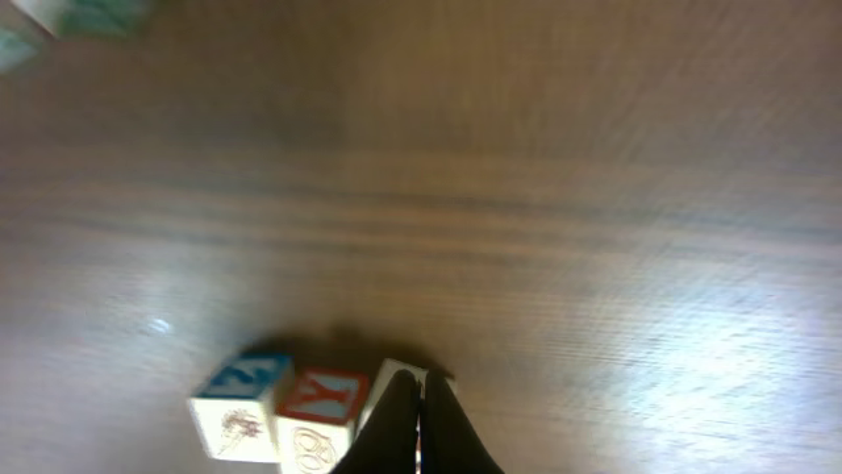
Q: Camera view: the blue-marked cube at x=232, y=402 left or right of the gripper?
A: left
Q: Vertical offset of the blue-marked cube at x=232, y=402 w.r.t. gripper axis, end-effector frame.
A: down 60 mm
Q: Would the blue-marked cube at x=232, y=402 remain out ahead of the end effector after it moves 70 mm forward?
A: no
